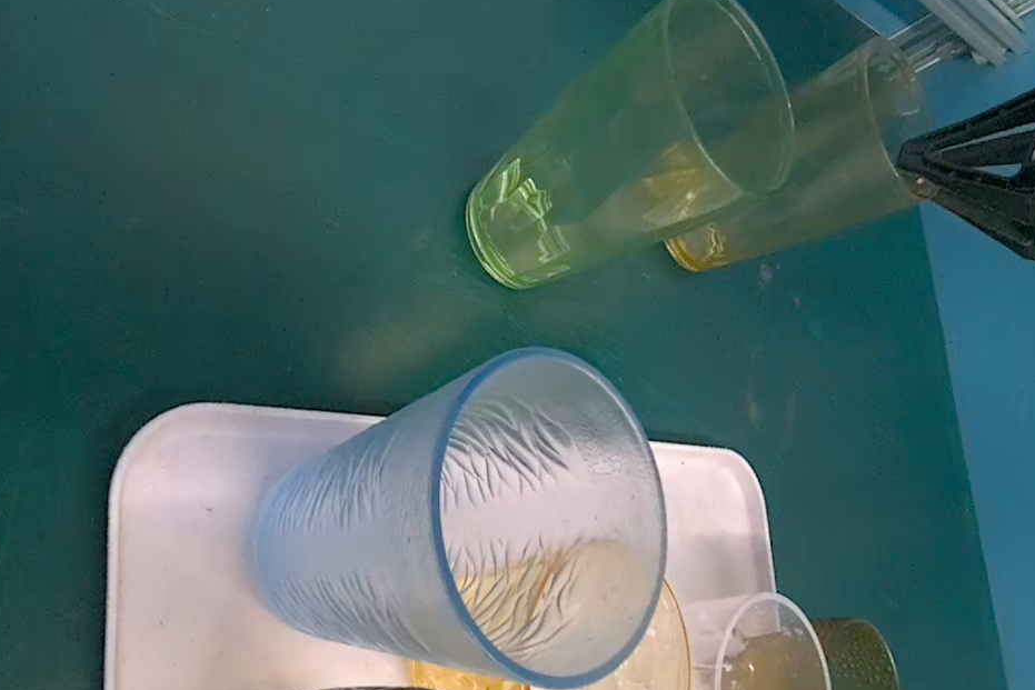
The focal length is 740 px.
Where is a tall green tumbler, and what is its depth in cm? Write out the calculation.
Pixel: (663, 138)
Edge pixels: (567, 89), (694, 223)
Apparent size = sqrt((694 - 567)^2 + (223 - 89)^2) = 185 px
Physical size: about 7.3 cm
Depth = focal length * physical size / apparent size = 740 * 7.3 / 185 = 29.2 cm
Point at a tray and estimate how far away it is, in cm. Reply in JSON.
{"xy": [203, 657], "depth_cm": 26.8}
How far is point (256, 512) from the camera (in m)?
0.287
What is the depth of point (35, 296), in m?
0.258
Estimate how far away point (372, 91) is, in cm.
36.1
